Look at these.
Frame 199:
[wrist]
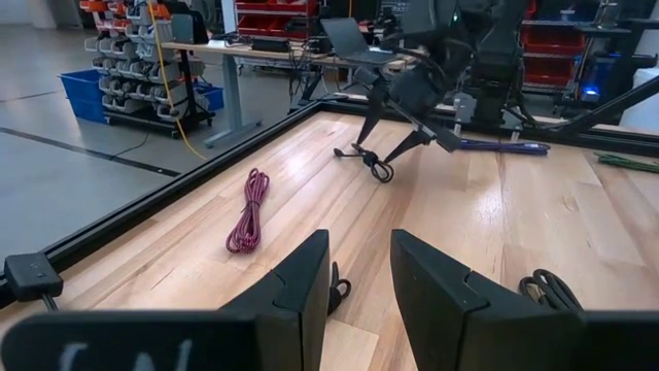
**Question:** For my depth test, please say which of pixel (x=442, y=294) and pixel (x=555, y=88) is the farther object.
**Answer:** Pixel (x=555, y=88)

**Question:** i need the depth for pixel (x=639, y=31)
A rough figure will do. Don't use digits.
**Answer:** Eleven feet

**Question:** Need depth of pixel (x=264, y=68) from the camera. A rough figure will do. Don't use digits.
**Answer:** Seventeen feet

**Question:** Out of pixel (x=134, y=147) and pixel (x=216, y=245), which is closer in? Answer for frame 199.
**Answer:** Pixel (x=216, y=245)

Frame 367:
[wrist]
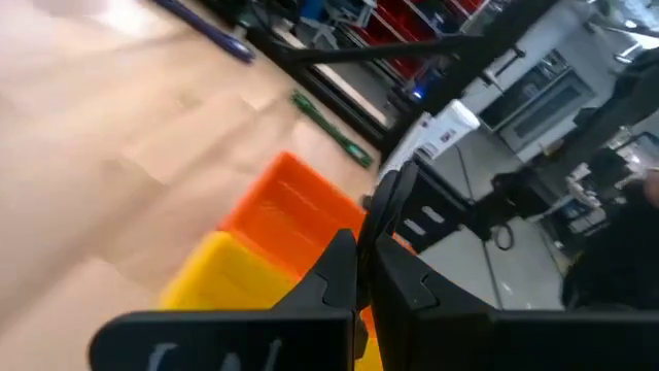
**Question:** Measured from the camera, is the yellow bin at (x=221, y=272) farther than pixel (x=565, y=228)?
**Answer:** No

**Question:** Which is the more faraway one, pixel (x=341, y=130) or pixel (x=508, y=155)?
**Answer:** Pixel (x=508, y=155)

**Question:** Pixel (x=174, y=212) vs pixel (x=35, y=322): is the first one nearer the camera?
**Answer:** No

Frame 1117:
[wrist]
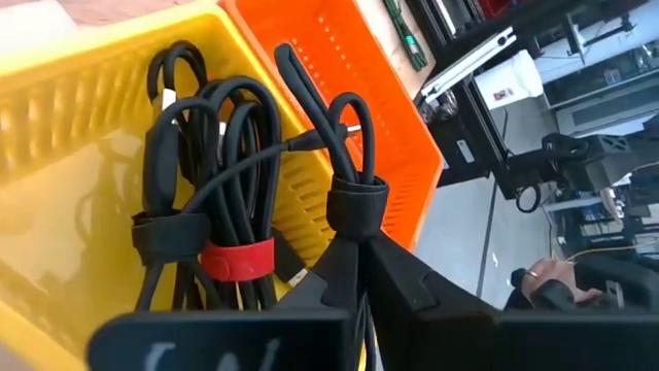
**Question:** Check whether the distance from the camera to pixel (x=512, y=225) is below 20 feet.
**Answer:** Yes

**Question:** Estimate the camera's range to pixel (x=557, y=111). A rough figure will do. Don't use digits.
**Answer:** Fourteen feet

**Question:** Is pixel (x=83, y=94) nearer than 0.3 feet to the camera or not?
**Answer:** No

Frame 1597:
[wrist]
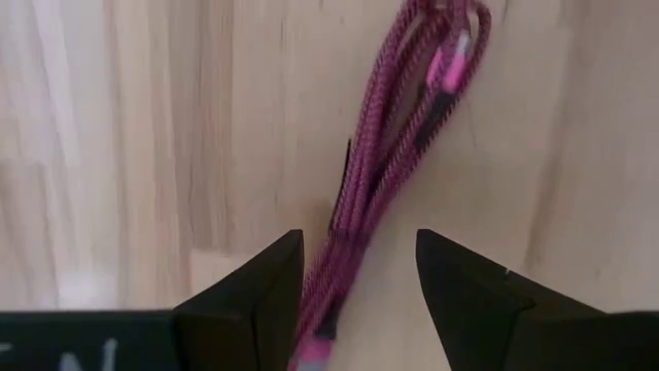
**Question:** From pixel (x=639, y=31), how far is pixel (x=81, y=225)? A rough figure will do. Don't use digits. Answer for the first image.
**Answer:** Seventeen feet

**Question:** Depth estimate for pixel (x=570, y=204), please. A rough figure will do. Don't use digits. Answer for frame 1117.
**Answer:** Fifteen feet

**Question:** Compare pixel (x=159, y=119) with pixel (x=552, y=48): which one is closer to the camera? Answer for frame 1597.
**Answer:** Pixel (x=552, y=48)

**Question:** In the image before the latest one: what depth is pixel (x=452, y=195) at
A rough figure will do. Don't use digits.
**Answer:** Eight feet

